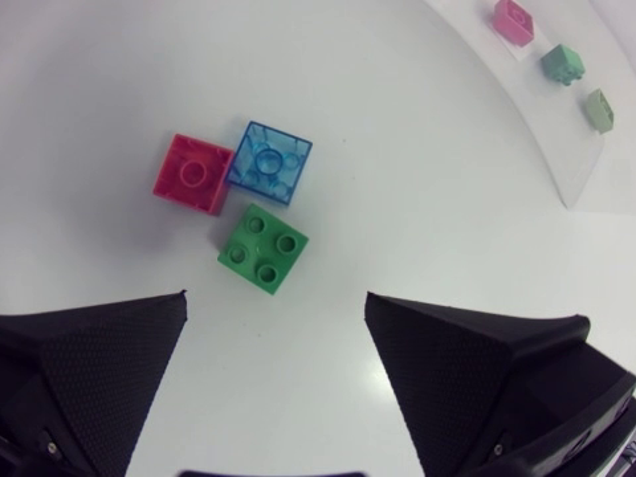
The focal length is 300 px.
1. Need depth of the red brick at <192, 172> from the camera.
1. 131 mm
2. 271 mm
3. 64 mm
4. 559 mm
1.
2. Find the distance between the green brick at <264, 248> and the red brick at <192, 172>.
1. 25 mm
2. 50 mm
3. 194 mm
4. 98 mm
2.
3. What's the camera depth reading for the blue brick at <270, 162>?
1. 67 mm
2. 134 mm
2.
4. What distance is the green brick at <264, 248> from the camera at?
1. 134 mm
2. 194 mm
1.
